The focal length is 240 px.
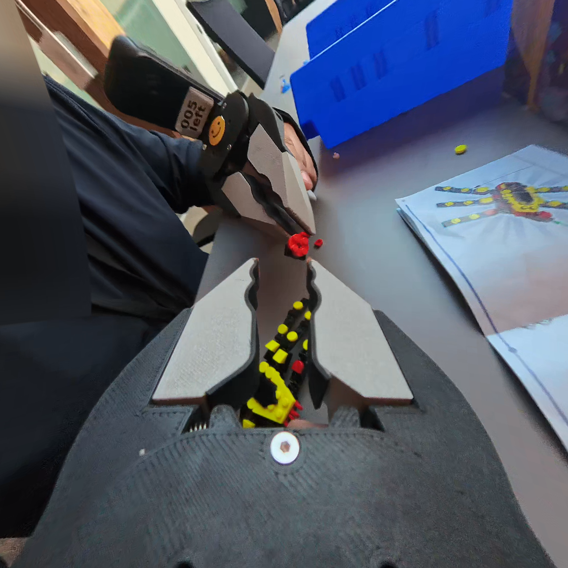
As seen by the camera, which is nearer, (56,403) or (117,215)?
(56,403)

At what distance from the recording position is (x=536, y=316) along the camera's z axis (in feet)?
0.423

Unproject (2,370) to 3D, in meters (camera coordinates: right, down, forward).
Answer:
(-0.208, 0.064, 0.177)

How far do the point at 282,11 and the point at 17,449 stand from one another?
14.909 feet

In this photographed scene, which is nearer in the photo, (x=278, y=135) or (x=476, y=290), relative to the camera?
(x=476, y=290)

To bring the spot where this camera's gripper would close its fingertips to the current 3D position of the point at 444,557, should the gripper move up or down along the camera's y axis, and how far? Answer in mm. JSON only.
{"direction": "down", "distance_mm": 57}

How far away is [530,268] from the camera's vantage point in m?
0.132

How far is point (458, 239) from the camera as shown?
161mm

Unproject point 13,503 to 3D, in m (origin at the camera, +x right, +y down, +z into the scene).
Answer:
(-0.198, 0.160, 0.174)

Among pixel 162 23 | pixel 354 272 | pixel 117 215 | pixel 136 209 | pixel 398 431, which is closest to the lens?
pixel 398 431

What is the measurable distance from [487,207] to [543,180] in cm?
3.6

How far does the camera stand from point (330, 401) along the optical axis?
72 millimetres

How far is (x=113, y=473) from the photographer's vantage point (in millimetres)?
49

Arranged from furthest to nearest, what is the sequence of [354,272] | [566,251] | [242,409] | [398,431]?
1. [354,272]
2. [242,409]
3. [566,251]
4. [398,431]

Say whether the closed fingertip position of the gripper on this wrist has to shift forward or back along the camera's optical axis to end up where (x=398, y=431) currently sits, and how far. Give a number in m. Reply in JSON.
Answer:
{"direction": "back", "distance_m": 0.096}

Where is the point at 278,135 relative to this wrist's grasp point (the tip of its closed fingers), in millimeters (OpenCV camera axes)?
(-4, -96, 24)

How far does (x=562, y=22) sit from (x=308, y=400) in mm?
297

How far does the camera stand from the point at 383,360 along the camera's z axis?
0.074 metres

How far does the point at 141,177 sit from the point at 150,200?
1.43 inches

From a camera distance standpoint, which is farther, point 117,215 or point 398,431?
point 117,215

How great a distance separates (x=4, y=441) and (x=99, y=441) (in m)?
0.212

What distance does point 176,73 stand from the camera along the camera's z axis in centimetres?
17.7

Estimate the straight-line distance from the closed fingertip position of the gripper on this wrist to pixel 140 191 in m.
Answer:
0.259

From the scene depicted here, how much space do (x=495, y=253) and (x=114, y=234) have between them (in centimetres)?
34.6

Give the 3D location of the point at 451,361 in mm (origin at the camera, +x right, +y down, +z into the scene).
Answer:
(99, 45, 140)

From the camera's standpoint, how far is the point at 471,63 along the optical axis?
0.812ft

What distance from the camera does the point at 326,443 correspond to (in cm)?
5.1
